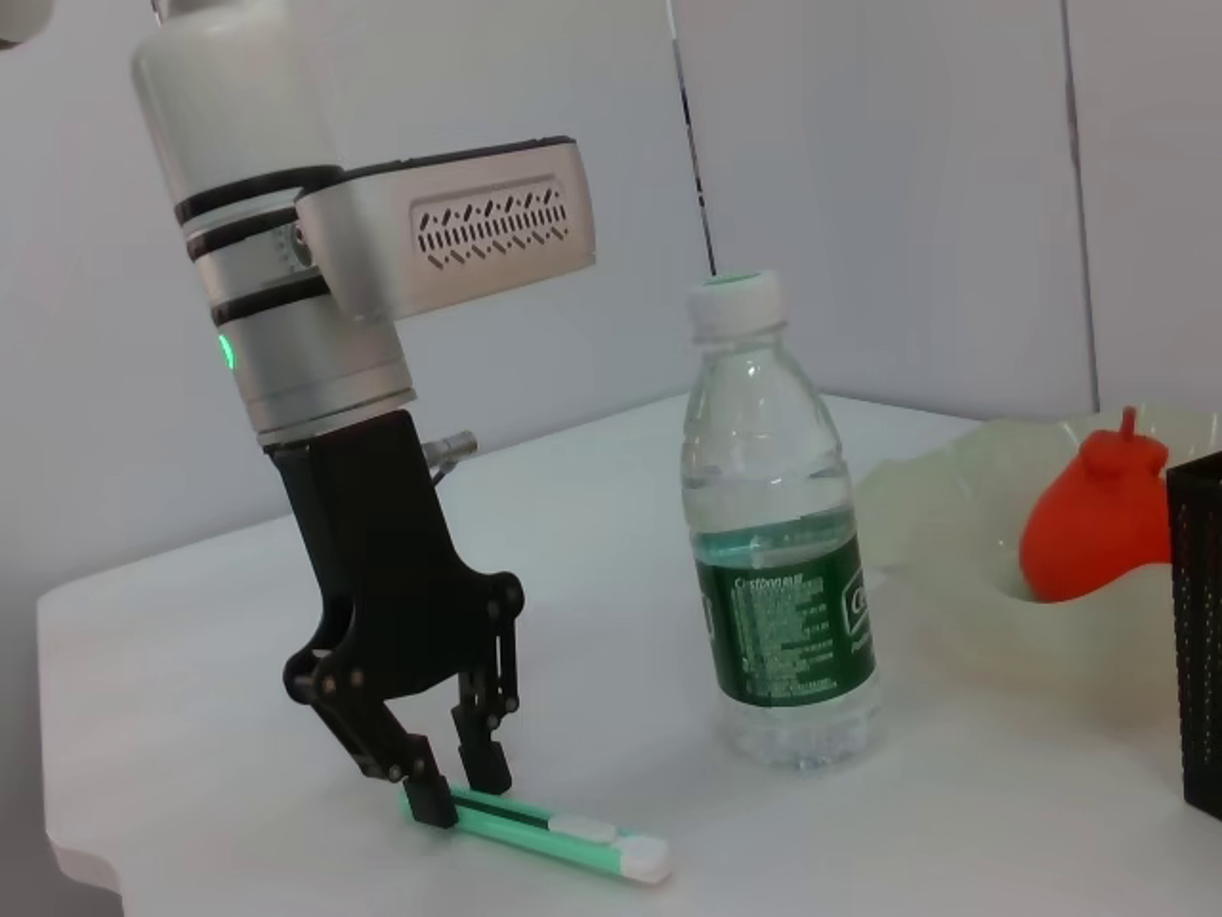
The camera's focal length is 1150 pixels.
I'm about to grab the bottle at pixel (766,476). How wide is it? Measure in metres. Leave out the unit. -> 0.057
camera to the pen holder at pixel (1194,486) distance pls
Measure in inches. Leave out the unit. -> 12.8
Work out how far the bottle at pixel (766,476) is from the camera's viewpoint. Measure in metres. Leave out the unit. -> 0.392
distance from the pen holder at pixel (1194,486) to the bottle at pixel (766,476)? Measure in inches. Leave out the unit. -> 5.1
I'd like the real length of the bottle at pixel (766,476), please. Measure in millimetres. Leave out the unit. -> 175
